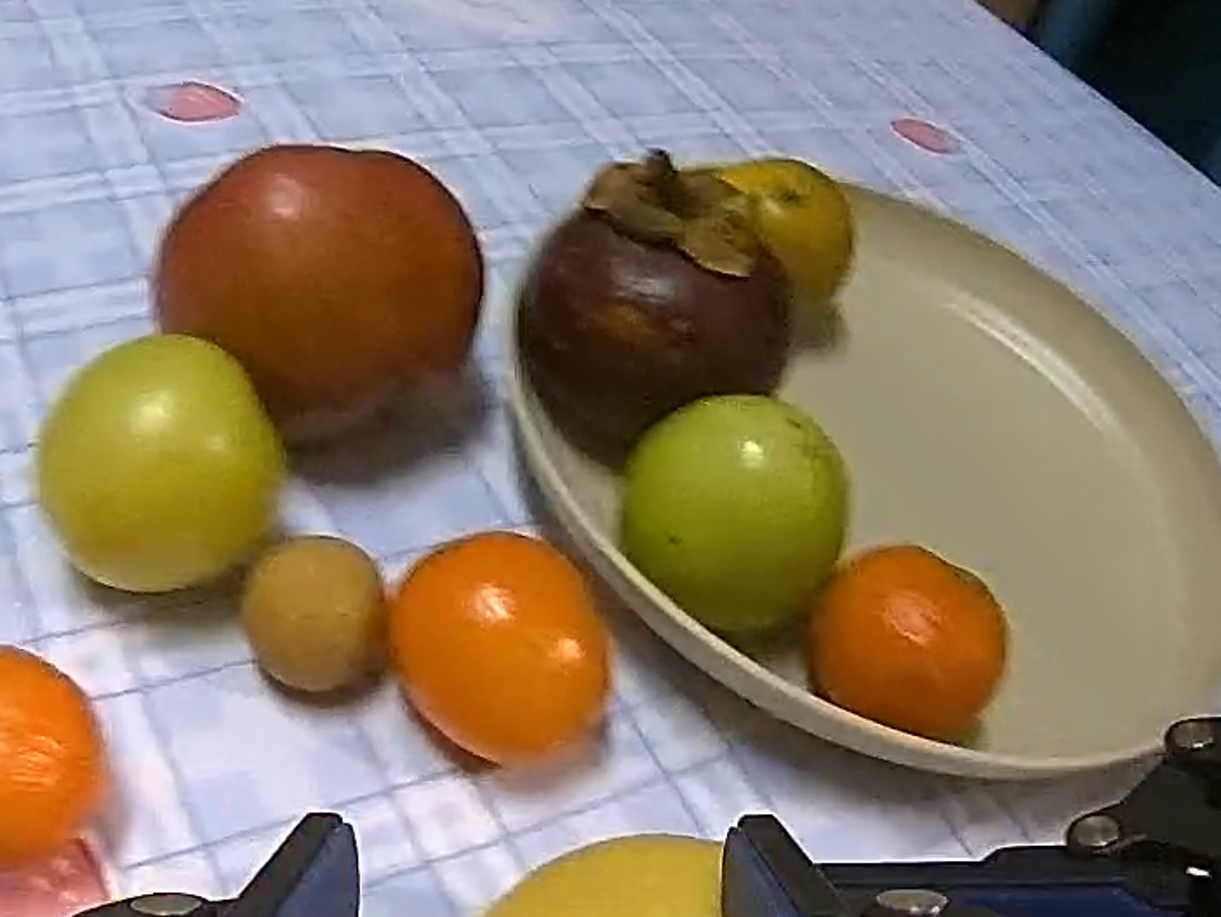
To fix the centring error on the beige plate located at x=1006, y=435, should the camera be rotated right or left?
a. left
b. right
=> b
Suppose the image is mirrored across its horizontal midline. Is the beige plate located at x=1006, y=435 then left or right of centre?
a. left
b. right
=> b
